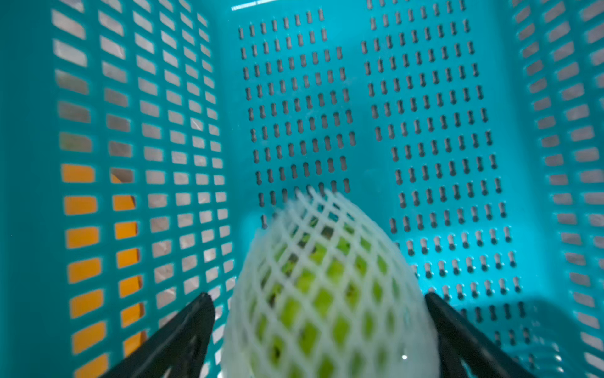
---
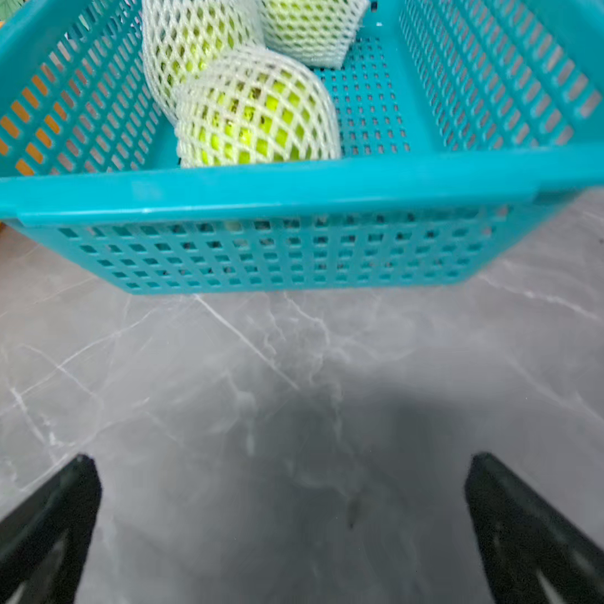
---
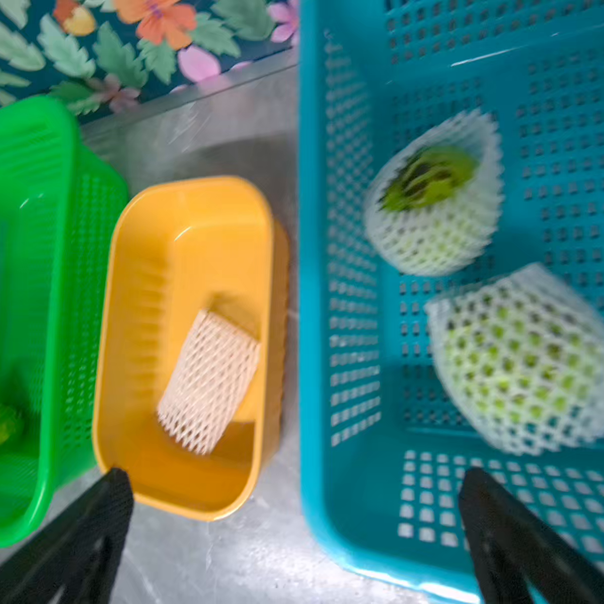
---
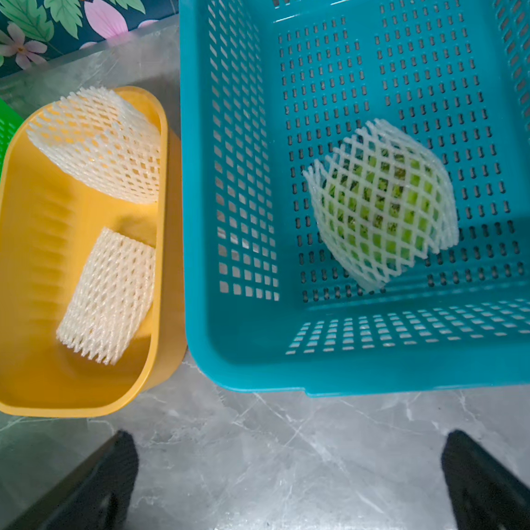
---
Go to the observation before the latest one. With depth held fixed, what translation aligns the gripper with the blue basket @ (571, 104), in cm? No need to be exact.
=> Jog 20 centimetres to the right and 9 centimetres up.
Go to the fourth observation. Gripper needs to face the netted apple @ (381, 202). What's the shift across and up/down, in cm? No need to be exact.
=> The move is 6 centimetres to the right and 4 centimetres up.
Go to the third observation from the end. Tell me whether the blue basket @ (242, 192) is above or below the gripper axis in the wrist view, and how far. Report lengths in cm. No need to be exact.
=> Should be 6 centimetres up.
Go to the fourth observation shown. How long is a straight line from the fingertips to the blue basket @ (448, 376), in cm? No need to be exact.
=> The gap is 9 centimetres.
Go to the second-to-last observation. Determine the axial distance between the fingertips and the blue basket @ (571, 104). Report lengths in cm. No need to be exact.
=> Close to 21 centimetres.
